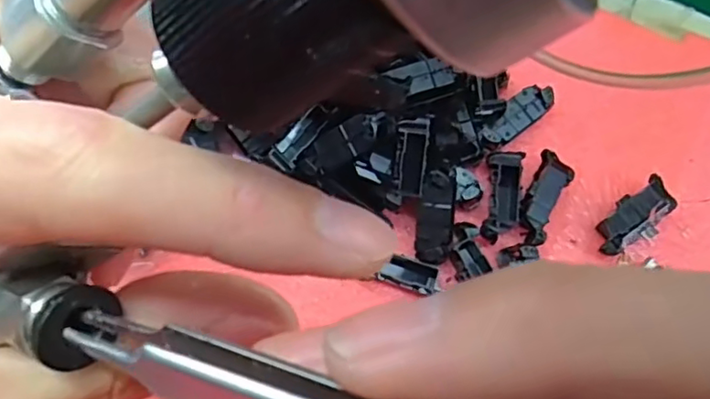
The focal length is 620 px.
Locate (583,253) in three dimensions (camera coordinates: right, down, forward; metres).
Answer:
(0.131, 0.031, 0.356)

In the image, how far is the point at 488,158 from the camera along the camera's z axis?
362 mm

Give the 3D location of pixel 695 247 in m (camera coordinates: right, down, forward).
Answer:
(0.198, 0.028, 0.363)

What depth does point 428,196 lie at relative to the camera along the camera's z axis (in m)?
0.336

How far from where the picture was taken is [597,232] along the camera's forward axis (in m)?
0.359

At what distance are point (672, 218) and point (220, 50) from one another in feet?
0.910

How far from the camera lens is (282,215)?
8.0 cm

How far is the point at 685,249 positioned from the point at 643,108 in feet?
0.297

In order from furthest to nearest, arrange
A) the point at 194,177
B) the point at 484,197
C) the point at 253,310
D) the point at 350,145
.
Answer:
the point at 484,197 > the point at 350,145 > the point at 253,310 > the point at 194,177

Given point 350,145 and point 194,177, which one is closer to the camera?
point 194,177

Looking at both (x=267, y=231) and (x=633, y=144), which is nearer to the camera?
(x=267, y=231)

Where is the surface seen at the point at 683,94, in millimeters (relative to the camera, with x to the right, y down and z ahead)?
(206, -66, 390)

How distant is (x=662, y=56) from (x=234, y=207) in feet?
1.313

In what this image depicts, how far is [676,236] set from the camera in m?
0.362

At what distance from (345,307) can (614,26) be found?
0.250m

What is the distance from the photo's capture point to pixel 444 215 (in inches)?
13.25

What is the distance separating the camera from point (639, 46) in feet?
1.315

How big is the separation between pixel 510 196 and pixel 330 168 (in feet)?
0.350

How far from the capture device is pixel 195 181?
0.255 feet

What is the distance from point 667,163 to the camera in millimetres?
378

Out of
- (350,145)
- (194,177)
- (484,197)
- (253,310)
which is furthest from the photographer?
(484,197)

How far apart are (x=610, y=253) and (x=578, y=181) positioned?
0.049m

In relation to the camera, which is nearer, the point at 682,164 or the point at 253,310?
the point at 253,310
